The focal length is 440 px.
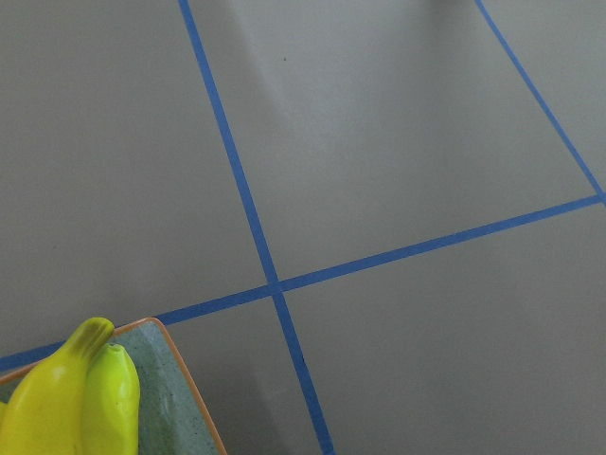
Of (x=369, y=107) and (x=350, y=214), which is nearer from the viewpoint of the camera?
(x=350, y=214)

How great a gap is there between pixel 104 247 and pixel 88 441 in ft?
0.556

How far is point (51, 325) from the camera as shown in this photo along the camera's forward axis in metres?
0.339

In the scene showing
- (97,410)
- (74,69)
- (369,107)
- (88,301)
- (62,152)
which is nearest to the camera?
(97,410)

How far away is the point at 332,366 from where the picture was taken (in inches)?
14.61

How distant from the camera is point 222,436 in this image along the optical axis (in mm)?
333

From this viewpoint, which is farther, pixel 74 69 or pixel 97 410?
pixel 74 69

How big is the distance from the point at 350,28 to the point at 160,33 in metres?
0.223

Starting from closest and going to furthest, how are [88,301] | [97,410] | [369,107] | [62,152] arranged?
[97,410] < [88,301] < [62,152] < [369,107]

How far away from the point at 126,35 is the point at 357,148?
271 mm

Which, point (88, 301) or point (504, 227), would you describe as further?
point (504, 227)

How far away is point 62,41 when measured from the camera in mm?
444

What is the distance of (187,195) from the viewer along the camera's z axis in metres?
0.405

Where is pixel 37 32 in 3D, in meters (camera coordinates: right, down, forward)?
(-0.268, -0.199, 0.442)

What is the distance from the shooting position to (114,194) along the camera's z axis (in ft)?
1.282

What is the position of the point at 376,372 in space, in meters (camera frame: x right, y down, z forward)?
(0.063, 0.122, 0.377)

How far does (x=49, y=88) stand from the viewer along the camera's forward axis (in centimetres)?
41.9

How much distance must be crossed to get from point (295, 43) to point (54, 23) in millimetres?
254

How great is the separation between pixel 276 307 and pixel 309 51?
301mm

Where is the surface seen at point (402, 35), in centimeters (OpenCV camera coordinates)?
(12.5, -24.2, 55.0)

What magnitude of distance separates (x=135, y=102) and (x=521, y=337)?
436 millimetres

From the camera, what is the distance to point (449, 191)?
46.8 centimetres

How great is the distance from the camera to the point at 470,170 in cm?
48.6
